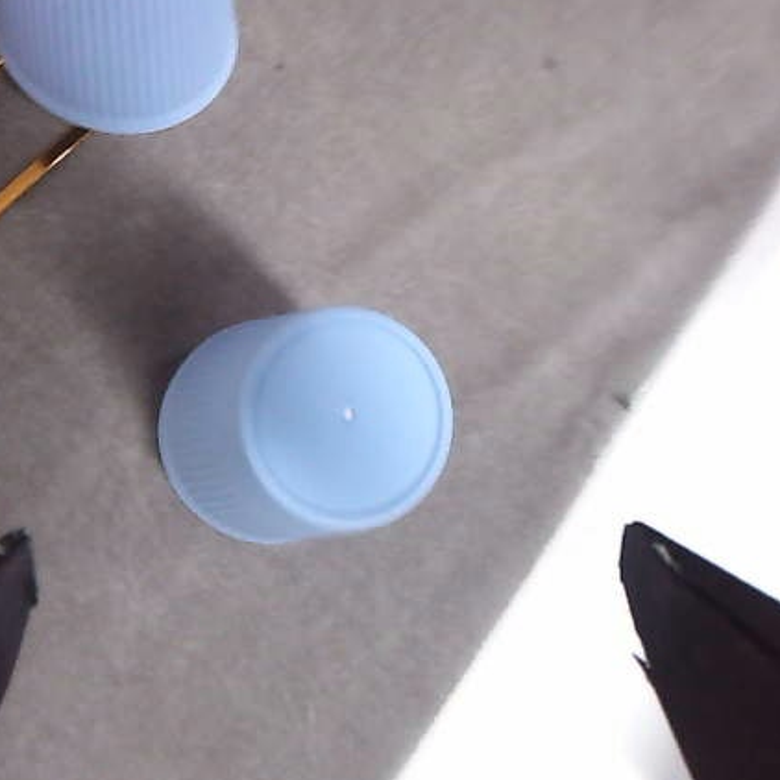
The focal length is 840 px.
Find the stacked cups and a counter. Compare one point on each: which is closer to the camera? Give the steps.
Stacked cups: pixel (305, 426), depth ≈ 21.0 cm
Counter: pixel (501, 145), depth ≈ 38.6 cm
Comparison: 21.0 < 38.6
Closer to the camera: stacked cups
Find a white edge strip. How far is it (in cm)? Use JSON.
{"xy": [762, 461], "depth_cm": 39.5}
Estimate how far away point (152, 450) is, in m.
0.327
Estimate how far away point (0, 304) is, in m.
0.321
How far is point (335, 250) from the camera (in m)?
0.358
